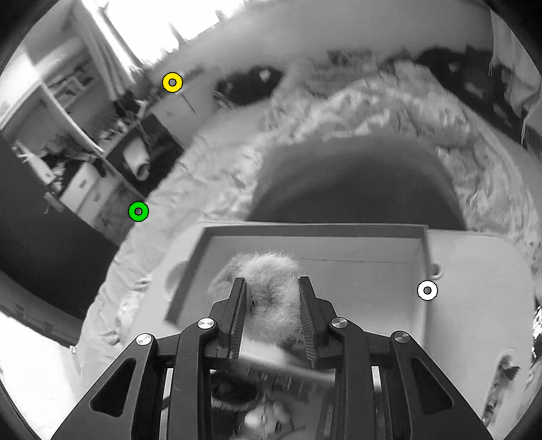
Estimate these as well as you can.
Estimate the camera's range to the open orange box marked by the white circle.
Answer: Around 0.119 m.
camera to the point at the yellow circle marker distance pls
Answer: Around 1.065 m.
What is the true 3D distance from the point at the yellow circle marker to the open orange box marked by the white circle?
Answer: Around 1.637 m.
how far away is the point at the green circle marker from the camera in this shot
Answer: Around 1.669 m.
